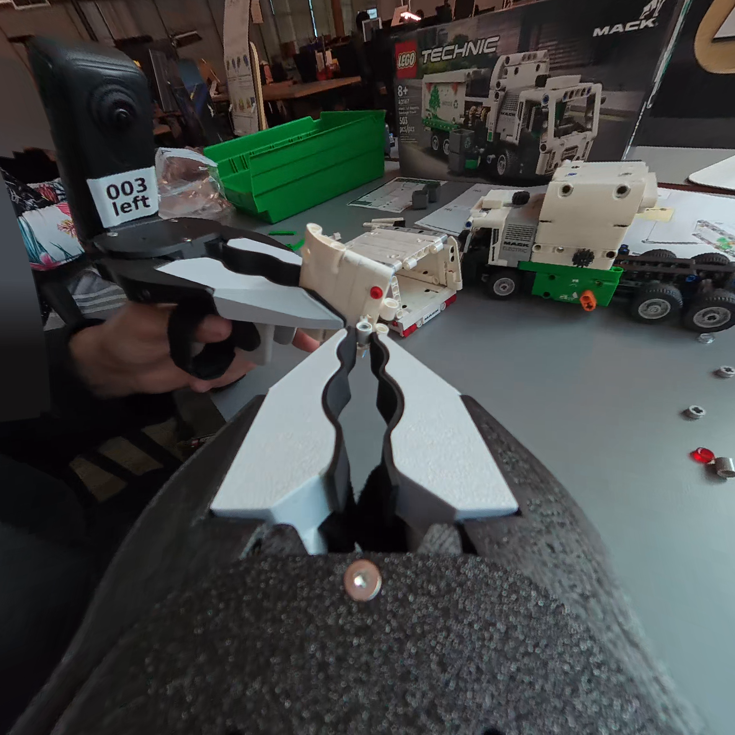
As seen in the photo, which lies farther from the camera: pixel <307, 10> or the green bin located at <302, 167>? pixel <307, 10>
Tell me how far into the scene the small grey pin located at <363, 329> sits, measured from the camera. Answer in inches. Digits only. 5.7
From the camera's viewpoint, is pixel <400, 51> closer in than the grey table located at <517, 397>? no
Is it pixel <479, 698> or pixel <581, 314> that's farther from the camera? pixel <581, 314>
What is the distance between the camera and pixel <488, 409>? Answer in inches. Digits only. 8.4
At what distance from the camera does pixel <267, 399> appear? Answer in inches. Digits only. 3.7
